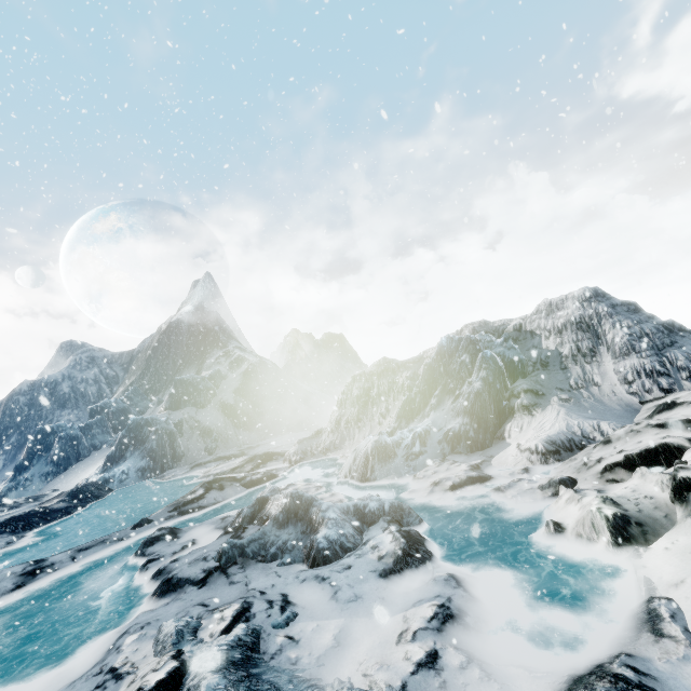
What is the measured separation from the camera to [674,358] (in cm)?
1217

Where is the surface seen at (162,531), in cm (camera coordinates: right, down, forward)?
(-598, 609, 1130)

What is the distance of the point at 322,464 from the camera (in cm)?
1942

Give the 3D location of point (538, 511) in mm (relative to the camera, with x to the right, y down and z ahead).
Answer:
(4297, 3695, 7703)

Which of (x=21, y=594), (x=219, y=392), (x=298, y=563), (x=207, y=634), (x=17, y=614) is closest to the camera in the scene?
(x=207, y=634)

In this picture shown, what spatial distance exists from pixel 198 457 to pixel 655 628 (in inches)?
1465

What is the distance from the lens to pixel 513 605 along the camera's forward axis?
16.5 ft

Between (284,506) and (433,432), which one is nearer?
(284,506)

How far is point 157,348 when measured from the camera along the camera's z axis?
59.2 metres

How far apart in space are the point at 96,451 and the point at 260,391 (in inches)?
801

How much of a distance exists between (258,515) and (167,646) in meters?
4.37

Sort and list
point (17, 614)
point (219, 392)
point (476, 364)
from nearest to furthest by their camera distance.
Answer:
point (17, 614)
point (476, 364)
point (219, 392)

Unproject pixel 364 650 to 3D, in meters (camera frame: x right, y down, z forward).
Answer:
(0.25, 4.04, 4.57)

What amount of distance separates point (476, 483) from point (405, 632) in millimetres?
5954

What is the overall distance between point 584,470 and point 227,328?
6103 centimetres

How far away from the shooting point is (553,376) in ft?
48.1

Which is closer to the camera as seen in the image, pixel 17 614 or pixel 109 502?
pixel 17 614

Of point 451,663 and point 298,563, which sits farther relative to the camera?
point 298,563

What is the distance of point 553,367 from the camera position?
1505 centimetres

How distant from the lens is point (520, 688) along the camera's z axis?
3.64 m

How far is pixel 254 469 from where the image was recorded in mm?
21734

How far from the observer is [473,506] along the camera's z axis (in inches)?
346

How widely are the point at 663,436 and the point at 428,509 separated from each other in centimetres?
556
